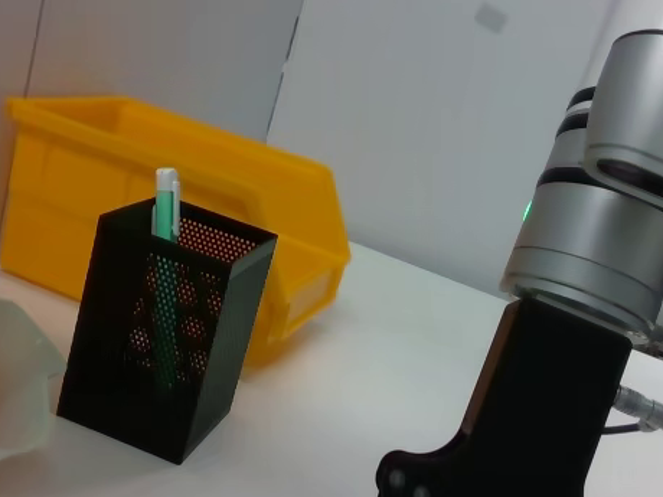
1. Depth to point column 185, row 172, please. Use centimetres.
53.3 centimetres.
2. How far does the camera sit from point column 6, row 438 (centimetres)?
35.0 centimetres.
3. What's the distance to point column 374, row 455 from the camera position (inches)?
20.1 inches.
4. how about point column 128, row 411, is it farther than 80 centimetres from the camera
No.
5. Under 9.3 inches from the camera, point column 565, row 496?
No.
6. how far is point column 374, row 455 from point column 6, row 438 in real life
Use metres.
0.227 metres.
